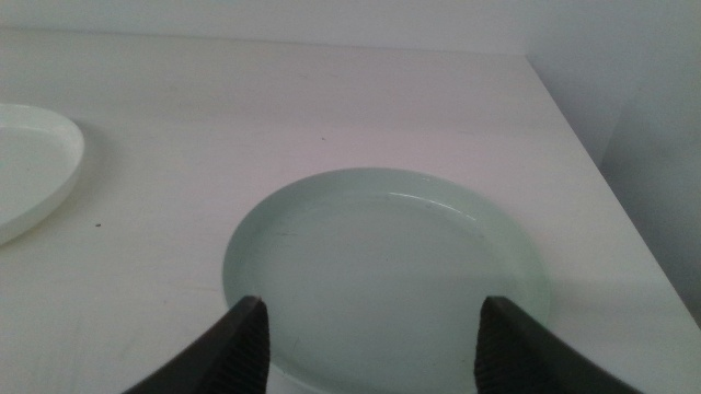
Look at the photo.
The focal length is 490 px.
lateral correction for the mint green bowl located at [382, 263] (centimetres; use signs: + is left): -1.3
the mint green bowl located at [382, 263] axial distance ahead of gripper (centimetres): 18.0
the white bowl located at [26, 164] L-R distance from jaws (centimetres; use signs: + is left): 25.2
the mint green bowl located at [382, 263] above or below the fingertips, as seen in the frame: above
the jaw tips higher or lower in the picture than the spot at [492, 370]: higher
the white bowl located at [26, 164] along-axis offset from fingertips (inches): 10.2
